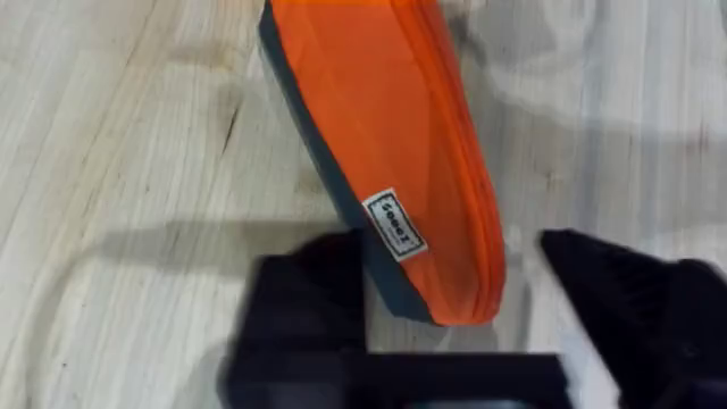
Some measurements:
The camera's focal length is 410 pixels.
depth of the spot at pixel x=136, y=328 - 21.8 centimeters
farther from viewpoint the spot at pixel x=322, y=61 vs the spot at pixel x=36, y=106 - The spot at pixel x=36, y=106
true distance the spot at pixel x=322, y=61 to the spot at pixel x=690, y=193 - 29.1 centimeters
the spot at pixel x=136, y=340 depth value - 21.7 centimeters
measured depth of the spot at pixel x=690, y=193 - 30.6 centimeters
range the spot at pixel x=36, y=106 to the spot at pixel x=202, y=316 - 14.8 centimeters
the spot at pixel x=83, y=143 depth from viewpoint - 23.0 centimeters
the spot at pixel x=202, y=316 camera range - 22.5 centimeters
